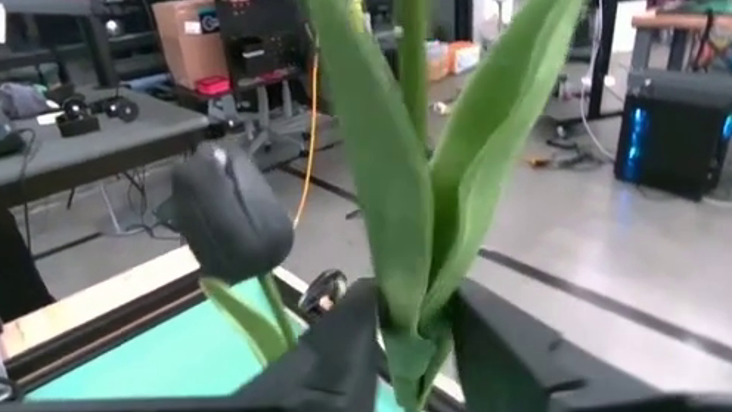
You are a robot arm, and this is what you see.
What's the z-distance of the leaves seen at (405, 325) from the camera?
Answer: around 0.10 m
What's the z-distance of the spot at pixel (459, 281) from the camera?
Answer: around 0.10 m
What's the z-distance of the spot at pixel (40, 260) from the camera?
Answer: around 2.42 m
What's the z-distance of the spot at pixel (340, 182) from the camera?
Answer: around 3.00 m
What's the z-distance of the spot at pixel (133, 247) from the camera?
Answer: around 2.47 m
What's the z-distance of the spot at pixel (577, 71) from the camera?
Answer: around 3.71 m
Which lies at a shorter distance from the camera: the spot at pixel (225, 86) or the spot at pixel (589, 293)?
Answer: the spot at pixel (589, 293)
What is the distance between the spot at pixel (40, 260) and the leaves seen at (405, 325), measured point to point?
Answer: around 2.85 m
